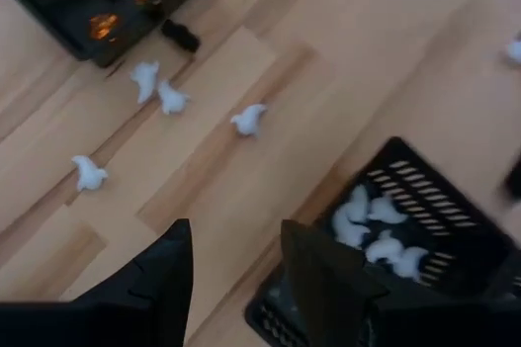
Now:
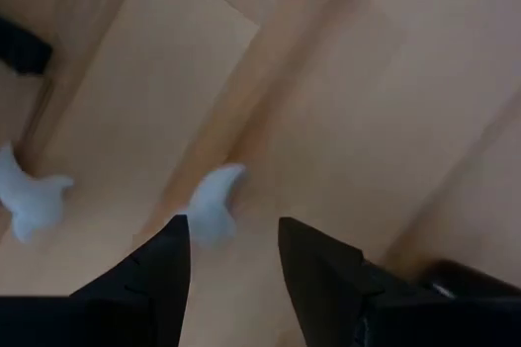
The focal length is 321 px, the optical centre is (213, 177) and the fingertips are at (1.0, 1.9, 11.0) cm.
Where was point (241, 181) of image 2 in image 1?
[264, 112]
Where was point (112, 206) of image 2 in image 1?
[205, 110]
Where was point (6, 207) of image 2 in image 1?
[161, 99]
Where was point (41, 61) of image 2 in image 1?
[197, 45]
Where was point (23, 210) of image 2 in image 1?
[170, 100]
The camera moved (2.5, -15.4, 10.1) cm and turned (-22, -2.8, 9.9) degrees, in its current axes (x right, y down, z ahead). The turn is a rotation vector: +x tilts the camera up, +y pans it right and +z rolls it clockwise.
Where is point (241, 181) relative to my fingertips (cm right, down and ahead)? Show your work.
In image 1: (264, 112)
Lens distortion: small
Corrected for the turn = (264, 112) rotated by (22, 2.8, -9.9) degrees = (265, -48)
Shift in y = -48 − 181 = -229 px
Pixels from centre = -48 − 177 = -225 px
Depth = (focal length × move down − pixels from centre × move ahead) / shift = (321 × (-15.4) − (-225) × 10.1) / (-229) = (-4943.4 − (-2272.5)) / (-229) = -2670.9 / (-229) = 11.7 cm
Right of the camera = (x − centre x) × depth / focal length = (241 − 213) × 11.7 / 321 = 1.0 cm
Down from the camera = (y − centre y) × depth / focal length = (181 − 177) × 11.7 / 321 = 0.1 cm
From the fingertips = (right, down, depth) − fingertips = (1.0, 0.1, 11.7) − (1.0, 1.9, 11.0) = (0.0, -1.8, 0.7) cm
If I closed now, would that point be between the fingertips? maybe
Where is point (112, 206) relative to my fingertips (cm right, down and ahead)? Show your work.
In image 1: (205, 110)
Lens distortion: small
Corrected for the turn = (205, 110) rotated by (22, 2.8, -9.9) degrees = (195, -35)
Shift in y = -35 − 206 = -241 px
Pixels from centre = -35 − 177 = -212 px
Depth = (focal length × move down − pixels from centre × move ahead) / shift = (321 × (-15.4) − (-212) × 10.1) / (-241) = (-4943.4 − (-2141.2)) / (-241) = -2802.2 / (-241) = 11.6 cm
Right of the camera = (x − centre x) × depth / focal length = (112 − 213) × 11.6 / 321 = -3.6 cm
Down from the camera = (y − centre y) × depth / focal length = (206 − 177) × 11.6 / 321 = 1.0 cm
From the fingertips = (right, down, depth) − fingertips = (-3.6, 1.0, 11.6) − (1.0, 1.9, 11.0) = (-4.6, -0.9, 0.6) cm
If I closed now, would that point be between the fingertips? maybe
